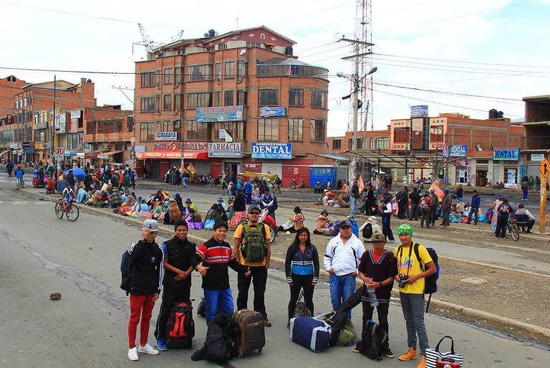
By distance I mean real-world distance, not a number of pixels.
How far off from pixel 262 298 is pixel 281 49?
56225 millimetres

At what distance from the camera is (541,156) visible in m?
49.8

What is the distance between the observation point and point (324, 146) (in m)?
51.7

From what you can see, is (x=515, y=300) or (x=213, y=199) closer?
(x=515, y=300)

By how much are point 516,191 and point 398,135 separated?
24.8m

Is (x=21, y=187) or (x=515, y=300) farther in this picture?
(x=21, y=187)

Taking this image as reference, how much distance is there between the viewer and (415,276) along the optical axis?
18.5ft

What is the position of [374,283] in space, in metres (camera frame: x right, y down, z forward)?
(1.32, 1.31, 5.90)

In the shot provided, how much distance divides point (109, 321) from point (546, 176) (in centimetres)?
1938

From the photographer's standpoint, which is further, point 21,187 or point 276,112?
point 276,112

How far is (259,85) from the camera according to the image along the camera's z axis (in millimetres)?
51094

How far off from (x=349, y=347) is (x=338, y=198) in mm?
23011

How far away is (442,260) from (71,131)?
256 feet

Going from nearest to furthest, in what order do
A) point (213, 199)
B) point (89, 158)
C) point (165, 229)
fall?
point (165, 229)
point (213, 199)
point (89, 158)

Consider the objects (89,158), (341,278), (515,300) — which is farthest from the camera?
(89,158)

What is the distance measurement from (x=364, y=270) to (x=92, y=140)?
7181 cm

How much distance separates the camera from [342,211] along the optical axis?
2648cm

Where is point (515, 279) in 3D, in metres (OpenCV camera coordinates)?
(5.48, 2.17, 10.19)

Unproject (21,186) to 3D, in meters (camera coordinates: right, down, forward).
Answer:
(-19.20, 0.16, 33.97)

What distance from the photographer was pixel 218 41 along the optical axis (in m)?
58.8

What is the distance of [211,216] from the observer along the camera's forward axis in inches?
641

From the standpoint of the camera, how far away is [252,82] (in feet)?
169

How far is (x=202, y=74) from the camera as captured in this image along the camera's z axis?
49969 millimetres
